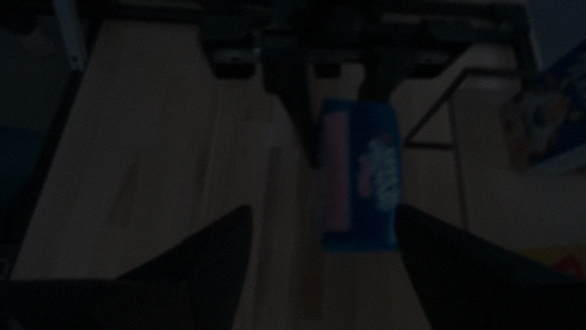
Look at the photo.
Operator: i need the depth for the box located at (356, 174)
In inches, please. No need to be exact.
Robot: roughly 6 in
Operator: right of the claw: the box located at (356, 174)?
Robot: yes
